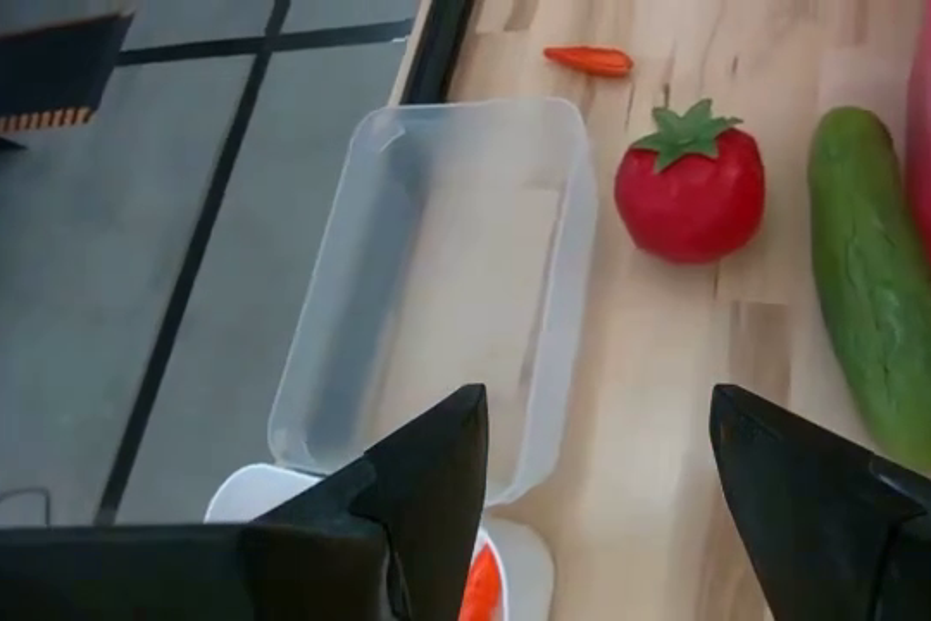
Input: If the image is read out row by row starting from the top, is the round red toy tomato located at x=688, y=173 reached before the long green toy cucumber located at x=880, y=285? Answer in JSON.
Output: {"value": "yes"}
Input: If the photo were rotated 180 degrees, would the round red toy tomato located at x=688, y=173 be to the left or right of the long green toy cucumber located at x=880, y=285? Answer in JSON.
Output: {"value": "right"}
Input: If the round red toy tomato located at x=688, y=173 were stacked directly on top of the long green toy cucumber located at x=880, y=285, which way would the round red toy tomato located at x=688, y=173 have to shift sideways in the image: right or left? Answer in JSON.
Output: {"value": "right"}
